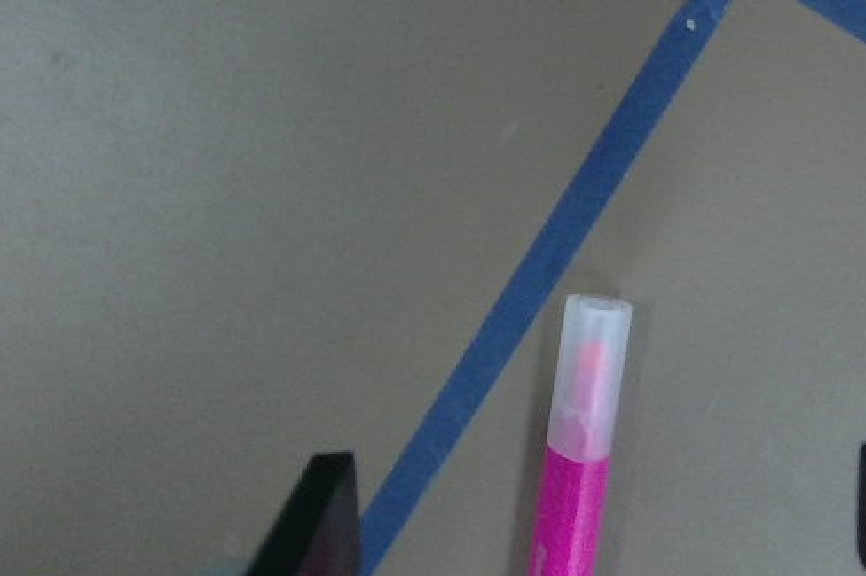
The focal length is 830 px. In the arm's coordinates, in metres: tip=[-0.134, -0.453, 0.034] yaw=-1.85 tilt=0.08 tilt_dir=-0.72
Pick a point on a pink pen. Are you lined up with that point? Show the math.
Pink pen: pixel (595, 325)
Spot straight below the gripper: (589, 418)
Gap right in the picture ≈ 0.002 m
Gap up in the picture ≈ 0.021 m
Picture right, in the arm's axes = (cos(yaw), sin(yaw)) = (cos(-1.85), sin(-1.85)) = (-0.276, -0.961)
Picture up, in the arm's axes = (-sin(yaw), cos(yaw)) = (0.961, -0.276)
Move = gap right × picture right + gap up × picture up = 0.002 × (-0.276, -0.961) + 0.021 × (0.961, -0.276) = (0.020, -0.008) m
New position = tip + move = (-0.134, -0.453) + (0.020, -0.008) = (-0.114, -0.461) m
Length of the move = √(0.020² + (-0.008)²) = 0.022 m
Lined up (within 0.02 m)? 0.022 ≥ 0.02, so no
